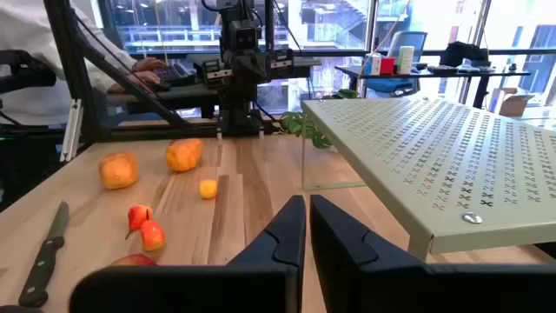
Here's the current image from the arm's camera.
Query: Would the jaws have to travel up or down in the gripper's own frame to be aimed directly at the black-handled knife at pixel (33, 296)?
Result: Go down.
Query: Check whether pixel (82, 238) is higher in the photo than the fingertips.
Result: No.
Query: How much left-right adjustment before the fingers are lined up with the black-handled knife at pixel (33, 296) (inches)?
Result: Approximately 10.0 inches to the left.
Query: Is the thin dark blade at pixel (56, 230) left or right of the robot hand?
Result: Left, as far as I can tell.
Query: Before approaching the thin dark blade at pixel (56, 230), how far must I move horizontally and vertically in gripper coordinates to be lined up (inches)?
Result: It's 12.4 inches to the left and 6.6 inches down.
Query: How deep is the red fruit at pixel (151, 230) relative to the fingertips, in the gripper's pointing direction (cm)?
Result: 19.0 centimetres in the pointing direction.
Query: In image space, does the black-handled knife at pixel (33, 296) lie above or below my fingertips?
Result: The black-handled knife at pixel (33, 296) appears below the fingertips in the image.
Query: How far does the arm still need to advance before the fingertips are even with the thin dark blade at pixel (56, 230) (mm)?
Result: About 217 millimetres along the axis.
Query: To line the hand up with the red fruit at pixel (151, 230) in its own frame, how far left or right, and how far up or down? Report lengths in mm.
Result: The in-plane displacement from the gripper axis to the red fruit at pixel (151, 230) amounts to 172 millimetres to the left and 147 millimetres down.
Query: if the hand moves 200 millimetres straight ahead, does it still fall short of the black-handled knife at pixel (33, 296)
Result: no
